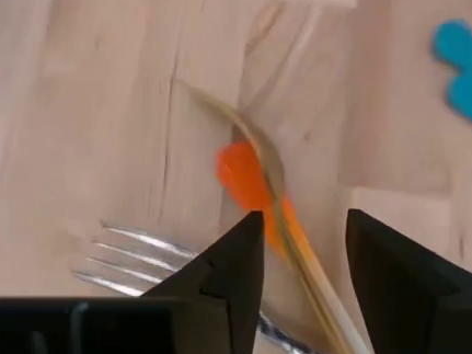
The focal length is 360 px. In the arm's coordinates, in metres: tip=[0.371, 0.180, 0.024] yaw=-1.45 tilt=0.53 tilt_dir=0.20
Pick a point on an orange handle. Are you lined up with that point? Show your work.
Orange handle: pixel (245, 177)
Going straight down, the gripper lands at: (305, 222)
Offset right in the image ≈ -0.024 m
Offset up in the image ≈ 0.018 m
Image right, in the arm's axes = (cos(yaw), sin(yaw)) = (cos(-1.45), sin(-1.45)) = (0.121, -0.993)
Image up, in the arm's axes = (-sin(yaw), cos(yaw)) = (0.993, 0.121)
Move = offset right × image right + offset up × image up = -0.024 × (0.121, -0.993) + 0.018 × (0.993, 0.121) = (0.015, 0.026) m
New position = tip + move = (0.371, 0.180) + (0.015, 0.026) = (0.386, 0.206) m
Length of the move = √(0.015² + 0.026²) = 0.030 m
Lined up (within 0.02 m)? 0.030 ≥ 0.02, so no
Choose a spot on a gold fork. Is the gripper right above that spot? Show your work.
Gold fork: pixel (272, 168)
Going straight down, the gripper lands at: (305, 222)
Offset right in the image ≈ -0.014 m
Offset up in the image ≈ 0.021 m
Image right, in the arm's axes = (cos(yaw), sin(yaw)) = (cos(-1.45), sin(-1.45)) = (0.121, -0.993)
Image up, in the arm's axes = (-sin(yaw), cos(yaw)) = (0.993, 0.121)
Move = offset right × image right + offset up × image up = -0.014 × (0.121, -0.993) + 0.021 × (0.993, 0.121) = (0.019, 0.016) m
New position = tip + move = (0.371, 0.180) + (0.019, 0.016) = (0.390, 0.196) m
Length of the move = √(0.019² + 0.016²) = 0.025 m
Lined up (within 0.02 m)? 0.025 ≥ 0.02, so no
